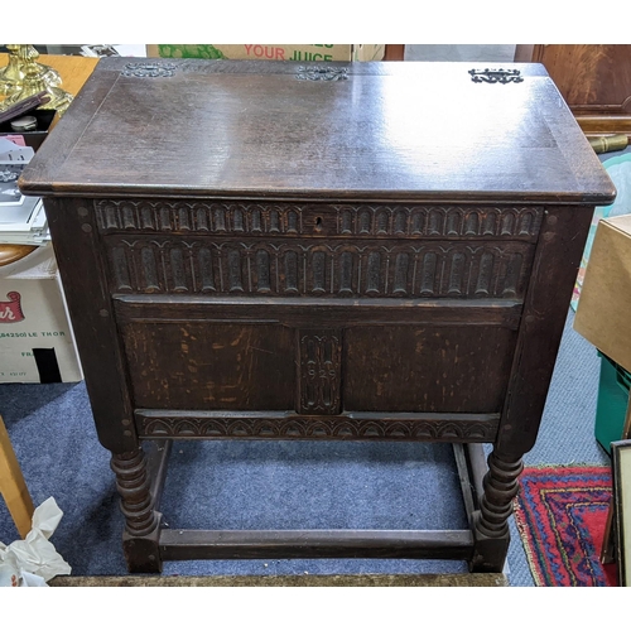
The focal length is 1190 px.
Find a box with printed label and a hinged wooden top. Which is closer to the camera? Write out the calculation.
Box with printed label: at (270, 52), depth ≈ 205.8 cm
Hinged wooden top: at (318, 134), depth ≈ 166.3 cm
Depths: 166.3 < 205.8
Closer to the camera: hinged wooden top
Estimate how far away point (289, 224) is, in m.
1.563
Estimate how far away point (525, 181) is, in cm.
154.1
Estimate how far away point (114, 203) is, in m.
1.551
